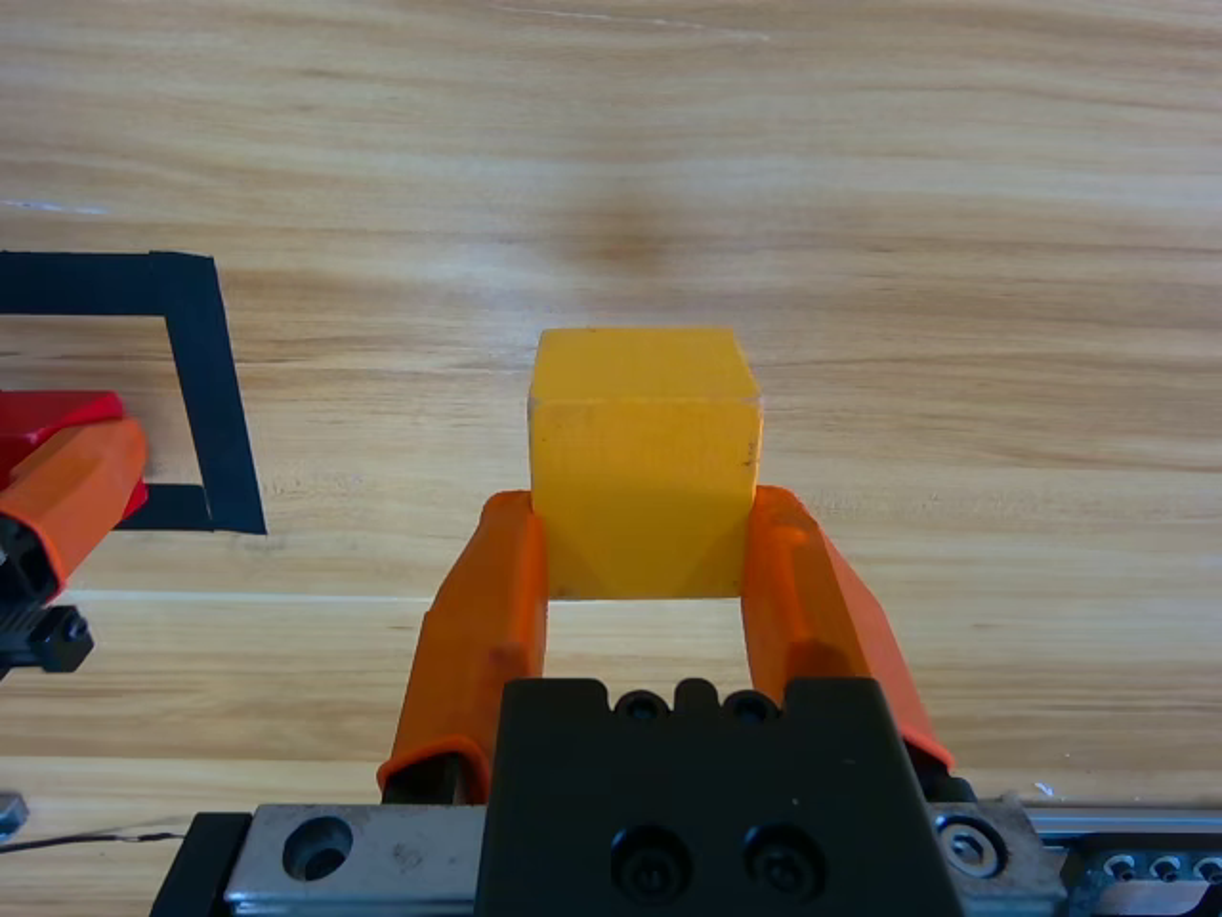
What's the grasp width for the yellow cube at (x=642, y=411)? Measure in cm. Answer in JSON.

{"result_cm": 3.9}

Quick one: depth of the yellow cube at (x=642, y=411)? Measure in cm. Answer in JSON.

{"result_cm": 12.6}

